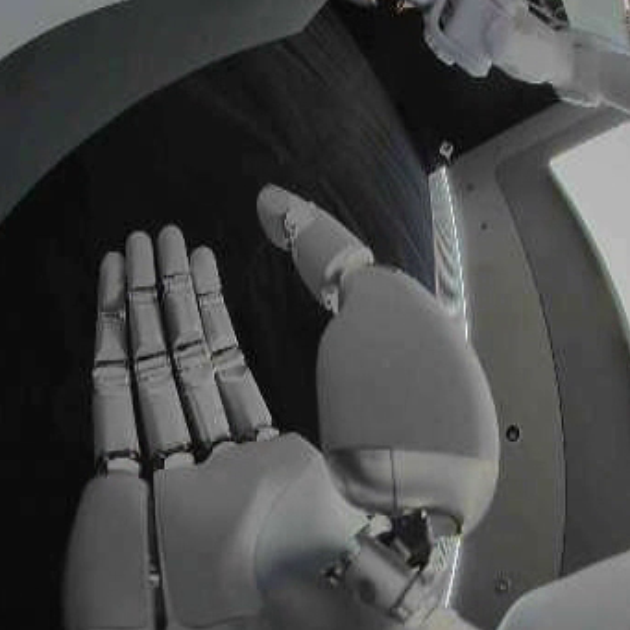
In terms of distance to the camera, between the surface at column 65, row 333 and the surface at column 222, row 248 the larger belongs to the surface at column 222, row 248.
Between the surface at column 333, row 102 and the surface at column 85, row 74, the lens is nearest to the surface at column 85, row 74.
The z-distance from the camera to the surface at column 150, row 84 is 8.2 inches.
